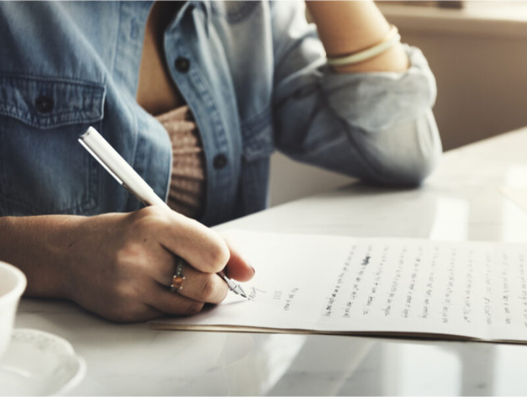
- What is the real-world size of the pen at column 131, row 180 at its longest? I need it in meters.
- 0.133 m
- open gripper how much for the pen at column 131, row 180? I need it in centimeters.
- 1.1 cm
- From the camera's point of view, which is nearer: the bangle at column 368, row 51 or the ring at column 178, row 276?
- the ring
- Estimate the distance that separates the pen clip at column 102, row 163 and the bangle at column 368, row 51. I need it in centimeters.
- 39.4 cm
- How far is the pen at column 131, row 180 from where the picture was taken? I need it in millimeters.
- 586 mm
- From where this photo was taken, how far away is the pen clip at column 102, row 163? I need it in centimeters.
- 57.8 cm
